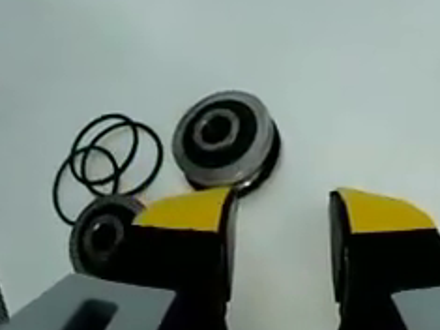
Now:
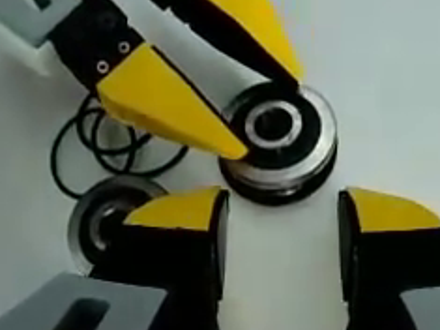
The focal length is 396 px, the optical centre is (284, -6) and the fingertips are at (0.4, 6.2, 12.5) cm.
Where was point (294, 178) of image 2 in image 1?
[240, 171]
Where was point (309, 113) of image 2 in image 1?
[246, 114]
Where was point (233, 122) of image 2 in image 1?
[184, 135]
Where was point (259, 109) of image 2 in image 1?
[203, 120]
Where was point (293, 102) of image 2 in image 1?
[231, 108]
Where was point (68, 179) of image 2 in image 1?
[66, 209]
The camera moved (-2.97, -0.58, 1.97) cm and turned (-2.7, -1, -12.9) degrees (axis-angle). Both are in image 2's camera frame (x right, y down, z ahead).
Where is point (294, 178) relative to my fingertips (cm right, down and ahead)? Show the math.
Same point in image 1: (240, 171)
Lens distortion: too large to triangulate
Depth by eye ~ 11.5 cm
Right of the camera ~ 0.3 cm
Down from the camera ~ 5.8 cm
Offset = (right, down, depth) - fingertips = (0.3, 5.8, 11.5) - (0.4, 6.2, 12.5) = (-0.1, -0.4, -1.0) cm
Would closing now pinch that exact spot? yes
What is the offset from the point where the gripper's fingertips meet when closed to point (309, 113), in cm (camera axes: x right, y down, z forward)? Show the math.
Same point in image 1: (246, 114)
Lens distortion: small
Without the rotation = (246, 114) rotated by (2.7, 1, 12.9) degrees = (230, 83)
Shift in x = 230 - 309 = -79 px
Pixels from centre = 230 - 284 = -54 px
Depth = (focal length * move right - pixels from centre * move ahead) / shift = (396 * (-2.97) - (-54) * 1.97) / (-79) = (-1176.12 - (-106.38)) / (-79) = -1069.74 / (-79) = 13.5 cm
Right of the camera ~ 0.9 cm
Down from the camera ~ 4.2 cm
Offset = (right, down, depth) - fingertips = (0.9, 4.2, 13.5) - (0.4, 6.2, 12.5) = (0.5, -2.0, 1.0) cm
Would closing now pinch that exact spot? no
